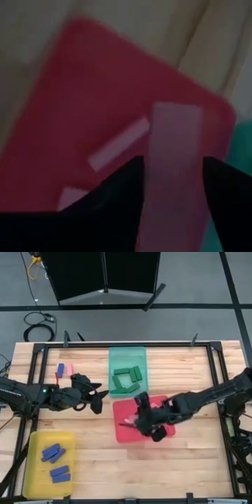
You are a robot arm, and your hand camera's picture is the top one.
Operator: For this image, determine the depth of the pink block at [173, 150]. Give it in m. Roughly is fine.
Robot: 0.11 meters
